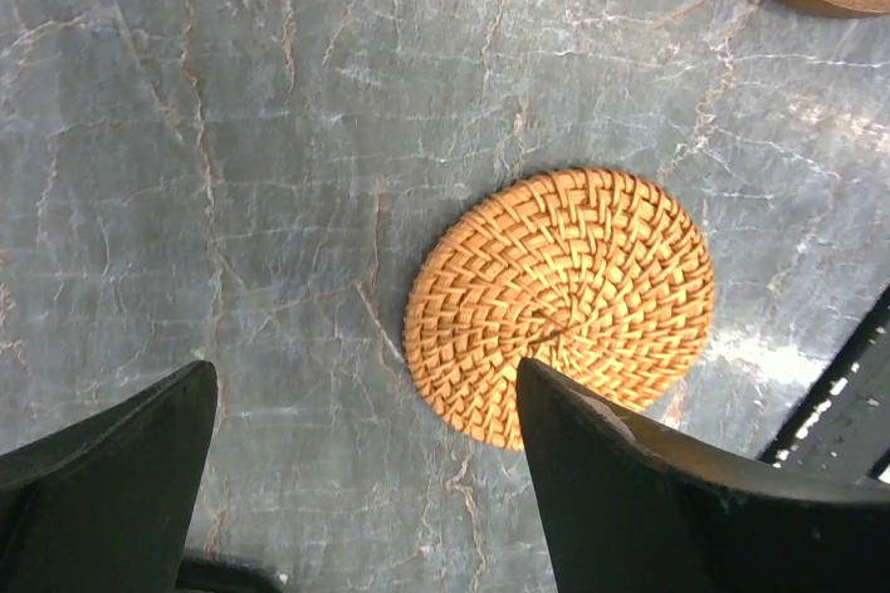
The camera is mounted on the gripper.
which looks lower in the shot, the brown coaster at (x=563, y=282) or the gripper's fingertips the gripper's fingertips
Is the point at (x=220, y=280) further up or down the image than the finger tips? up
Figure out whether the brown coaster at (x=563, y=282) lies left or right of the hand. right
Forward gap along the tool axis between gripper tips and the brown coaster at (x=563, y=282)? 0.030 metres
